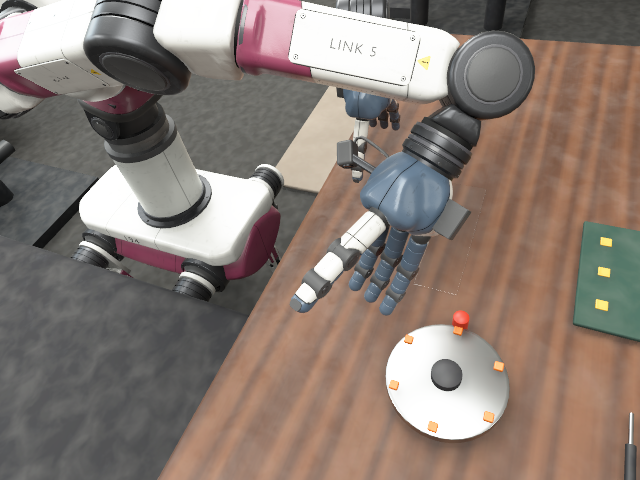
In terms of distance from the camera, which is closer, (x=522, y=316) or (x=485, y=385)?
(x=485, y=385)

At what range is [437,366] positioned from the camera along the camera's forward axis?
0.613 m

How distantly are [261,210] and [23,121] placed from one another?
2224 mm

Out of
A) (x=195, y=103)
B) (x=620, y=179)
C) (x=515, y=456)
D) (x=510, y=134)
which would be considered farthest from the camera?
(x=195, y=103)

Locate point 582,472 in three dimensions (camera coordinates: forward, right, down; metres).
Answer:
(0.547, 0.308, 0.273)

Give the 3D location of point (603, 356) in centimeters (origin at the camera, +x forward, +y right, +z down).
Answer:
(62.9, 38.3, 15.7)

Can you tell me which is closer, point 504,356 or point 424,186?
point 424,186

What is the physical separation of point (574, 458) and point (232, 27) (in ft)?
1.974

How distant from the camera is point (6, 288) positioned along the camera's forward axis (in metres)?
1.022

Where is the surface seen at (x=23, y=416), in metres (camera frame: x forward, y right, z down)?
(0.823, -0.524, 0.312)

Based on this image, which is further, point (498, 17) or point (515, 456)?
point (498, 17)

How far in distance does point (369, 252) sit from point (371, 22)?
232mm

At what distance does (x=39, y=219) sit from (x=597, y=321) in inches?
83.69

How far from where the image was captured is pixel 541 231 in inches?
30.43

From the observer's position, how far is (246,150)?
2.211 meters

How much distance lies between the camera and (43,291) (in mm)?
1002

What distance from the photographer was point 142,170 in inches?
40.79

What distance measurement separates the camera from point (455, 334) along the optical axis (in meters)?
0.653

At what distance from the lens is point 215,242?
1108 mm

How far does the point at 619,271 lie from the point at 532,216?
6.20 inches

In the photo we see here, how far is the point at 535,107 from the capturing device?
3.199 feet

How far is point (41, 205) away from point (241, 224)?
142.7 centimetres

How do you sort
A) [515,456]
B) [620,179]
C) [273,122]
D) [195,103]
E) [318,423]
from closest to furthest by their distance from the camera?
[515,456], [318,423], [620,179], [273,122], [195,103]
